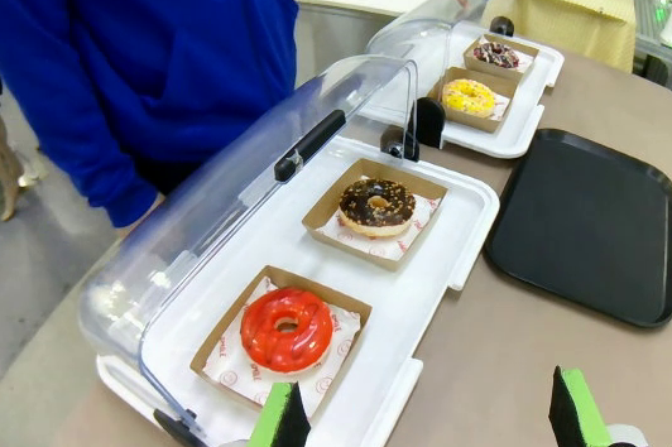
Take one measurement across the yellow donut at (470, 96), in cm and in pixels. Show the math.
Physical size ~ 9.0 cm
Edges: (443, 88), (494, 104)
Size in the image = sqrt((494 - 443)**2 + (104 - 88)**2) = 53 px
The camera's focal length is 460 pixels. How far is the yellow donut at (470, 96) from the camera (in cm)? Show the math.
Depth = focal length * physical size / size in the image = 460 * 9.0 / 53 = 78.1 cm
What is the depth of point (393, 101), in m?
0.623
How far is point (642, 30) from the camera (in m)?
1.223
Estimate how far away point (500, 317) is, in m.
0.497
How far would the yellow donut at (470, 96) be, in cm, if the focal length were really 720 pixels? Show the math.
Depth = focal length * physical size / size in the image = 720 * 9.0 / 53 = 122.3 cm
